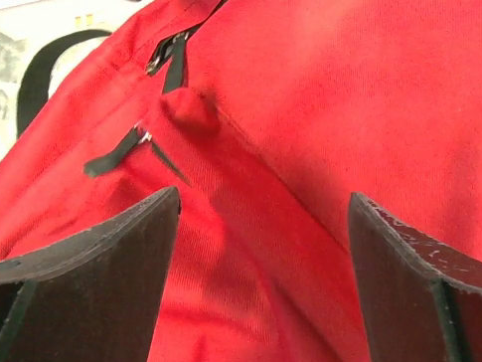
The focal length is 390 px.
### Is the gripper pointing at the red fabric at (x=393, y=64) tightly enough, meaning within 50 millimeters?
[A] Yes [B] No
[B] No

### Determine if the end effector, advanced 50 millimeters along its pointing direction, would still be short of the red fabric.
[A] Yes [B] No
[A] Yes

### Should the end effector go left or right so it's aligned with the zipper at (x=105, y=163)?
[A] right [B] left
[B] left

